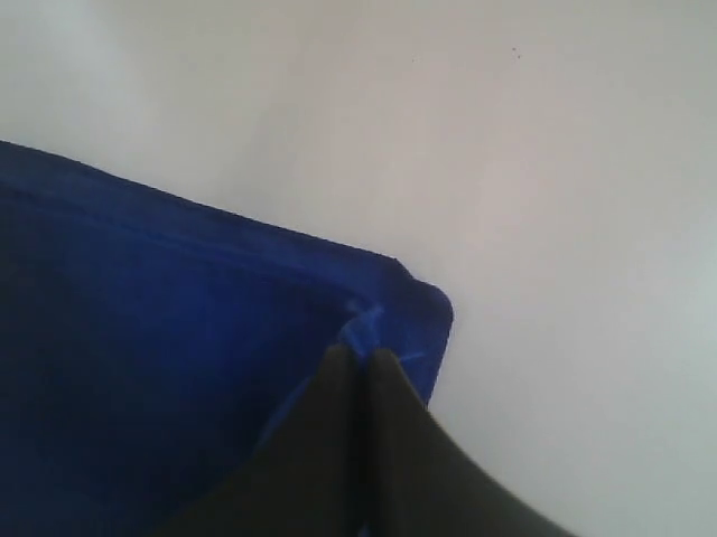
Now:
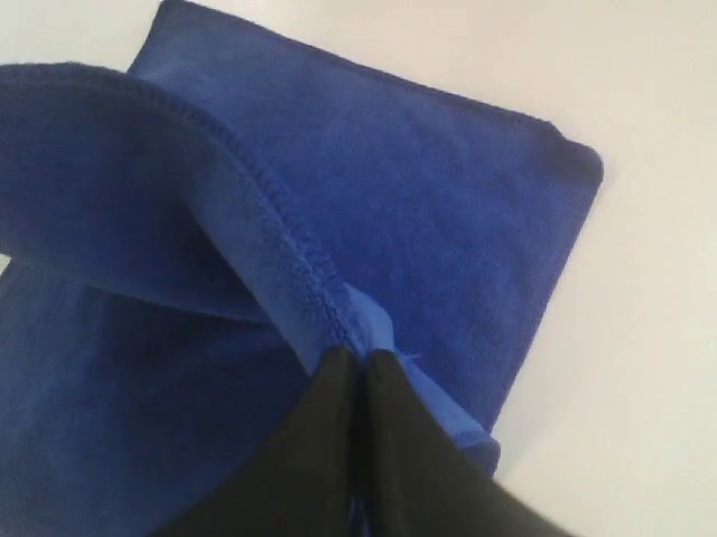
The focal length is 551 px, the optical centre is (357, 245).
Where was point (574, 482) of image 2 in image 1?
out of view
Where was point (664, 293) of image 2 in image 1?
[531, 437]
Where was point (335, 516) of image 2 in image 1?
on the gripper
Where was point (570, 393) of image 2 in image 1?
out of view
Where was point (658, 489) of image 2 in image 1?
out of view
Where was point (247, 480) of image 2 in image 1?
on the gripper
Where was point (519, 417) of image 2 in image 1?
out of view
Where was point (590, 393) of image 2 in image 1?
out of view
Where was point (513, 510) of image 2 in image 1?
on the gripper
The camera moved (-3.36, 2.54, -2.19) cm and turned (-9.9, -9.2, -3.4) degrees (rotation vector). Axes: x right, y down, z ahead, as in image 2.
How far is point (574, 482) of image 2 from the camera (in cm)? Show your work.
Same point in image 1: out of view, so can't triangulate
Depth by eye ≈ 25.0 cm
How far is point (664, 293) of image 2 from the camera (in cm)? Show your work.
Same point in image 1: (531, 437)
Lens distortion: small
Without the rotation = (531, 437) rotated by (9.9, 9.2, 3.4) degrees = (614, 356)
Parallax in y = 356 - 293 = 63 px
Pixels from centre = 356 - 245 = 111 px
Depth = (focal length * move down - pixels from centre * move ahead) / parallax = (551 * 2.54 - 111 * (-2.19)) / 63 = (1399.54 - (-243.09)) / 63 = 1642.63 / 63 = 26.1 cm
